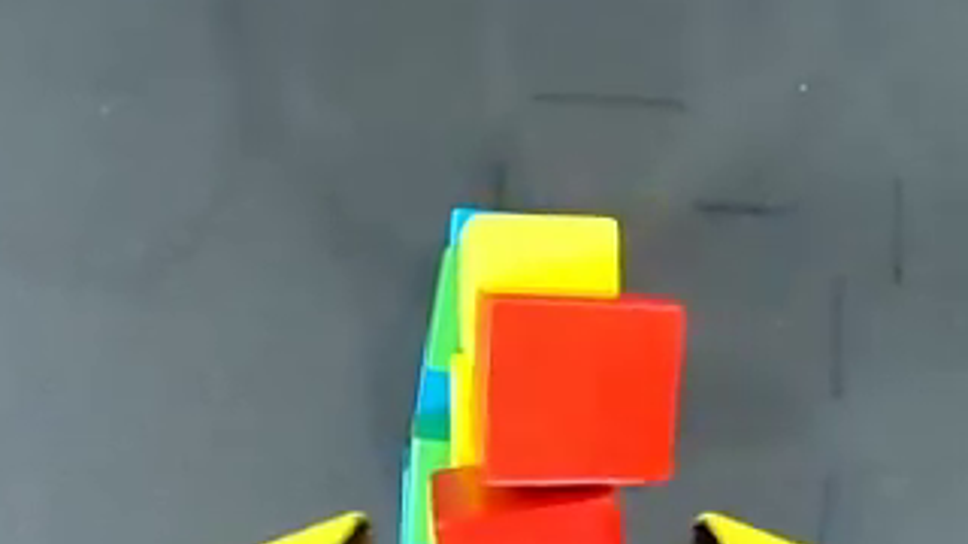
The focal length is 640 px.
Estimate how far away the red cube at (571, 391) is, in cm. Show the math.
Actual size ~ 3.0 cm
Opposite edges: (479, 391), (676, 391)
Size in the image = 676 - 479 = 197 px
Distance from the camera = focal length * actual size / size in the image = 640 * 3.0 / 197 = 9.7 cm
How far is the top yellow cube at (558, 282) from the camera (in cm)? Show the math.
Actual size ~ 3.1 cm
Opposite edges: (461, 282), (618, 282)
Size in the image = 618 - 461 = 157 px
Distance from the camera = focal length * actual size / size in the image = 640 * 3.1 / 157 = 12.6 cm
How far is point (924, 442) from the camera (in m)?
0.239
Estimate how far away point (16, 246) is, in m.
0.179
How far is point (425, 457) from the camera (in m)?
0.151
